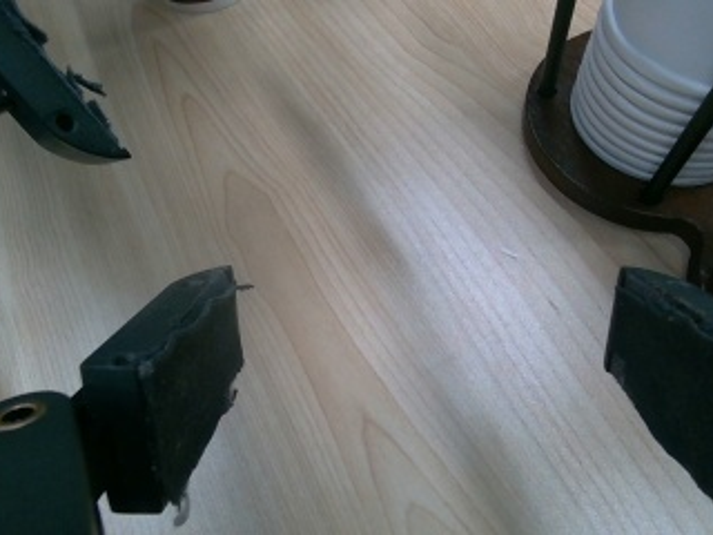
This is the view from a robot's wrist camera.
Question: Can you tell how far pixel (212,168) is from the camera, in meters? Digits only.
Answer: 0.226

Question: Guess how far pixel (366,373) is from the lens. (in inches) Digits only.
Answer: 6.8

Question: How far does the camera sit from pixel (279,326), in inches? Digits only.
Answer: 7.3

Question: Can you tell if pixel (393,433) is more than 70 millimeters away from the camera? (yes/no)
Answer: yes

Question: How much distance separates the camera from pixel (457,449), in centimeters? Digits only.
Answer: 15.8

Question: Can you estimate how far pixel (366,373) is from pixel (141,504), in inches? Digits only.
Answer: 4.2

